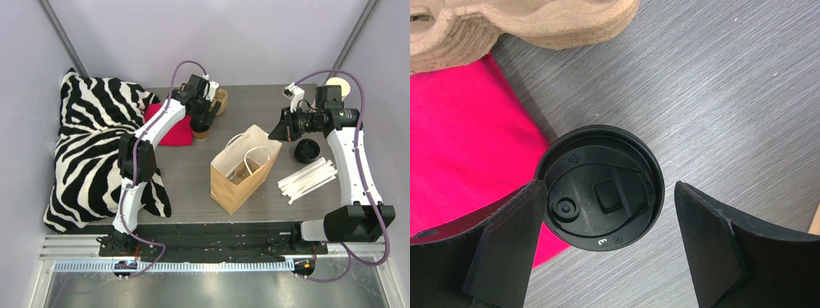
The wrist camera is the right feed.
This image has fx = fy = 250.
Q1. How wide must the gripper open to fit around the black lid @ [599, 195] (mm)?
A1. about 67 millimeters

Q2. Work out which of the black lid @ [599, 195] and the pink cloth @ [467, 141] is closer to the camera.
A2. the black lid

